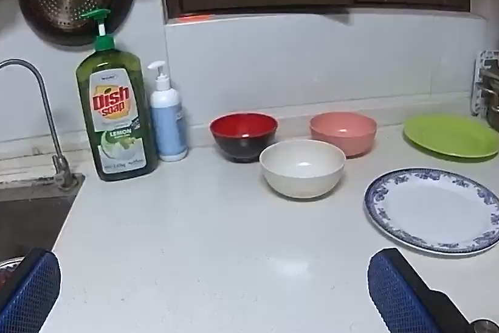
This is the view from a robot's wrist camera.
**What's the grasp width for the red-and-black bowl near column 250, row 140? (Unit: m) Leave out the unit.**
0.101

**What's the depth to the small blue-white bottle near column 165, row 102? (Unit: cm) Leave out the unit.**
65.1

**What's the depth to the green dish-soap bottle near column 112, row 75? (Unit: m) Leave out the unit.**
0.574

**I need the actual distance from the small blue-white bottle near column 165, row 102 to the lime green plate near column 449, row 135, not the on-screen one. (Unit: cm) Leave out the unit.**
58.4

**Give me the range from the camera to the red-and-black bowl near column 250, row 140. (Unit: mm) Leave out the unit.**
617

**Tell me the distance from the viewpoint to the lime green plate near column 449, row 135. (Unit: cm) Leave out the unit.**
67.7

